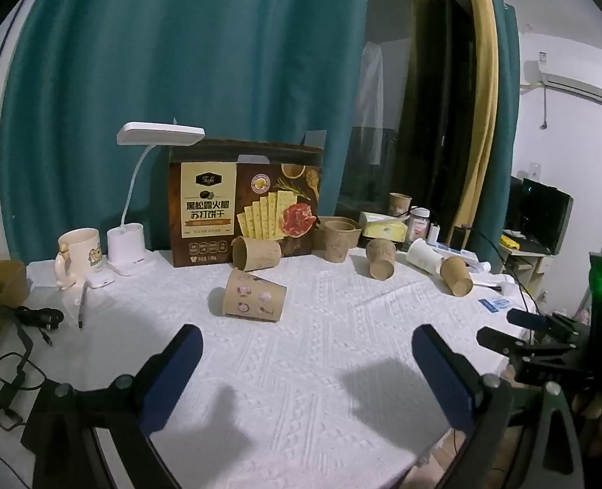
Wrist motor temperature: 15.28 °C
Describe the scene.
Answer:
A table with a white cloth holds several paper cups, some lying on their sides, along with a mug, a white lamp and a large printed food box. Teal curtains hang behind it, and a monitor sits on a desk to the right. Dark gripper arms reach in from the lower edges.
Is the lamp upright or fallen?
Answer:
The lamp is standing upright.
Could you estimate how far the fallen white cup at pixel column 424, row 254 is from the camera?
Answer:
22.8 in
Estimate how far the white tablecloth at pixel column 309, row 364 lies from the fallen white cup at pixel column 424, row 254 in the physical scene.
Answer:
16.6 in
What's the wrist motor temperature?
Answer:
15.28 °C
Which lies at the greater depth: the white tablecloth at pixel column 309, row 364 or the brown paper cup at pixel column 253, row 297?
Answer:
the brown paper cup
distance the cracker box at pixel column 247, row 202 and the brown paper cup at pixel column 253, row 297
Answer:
9.1 in
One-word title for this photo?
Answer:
Tabletop
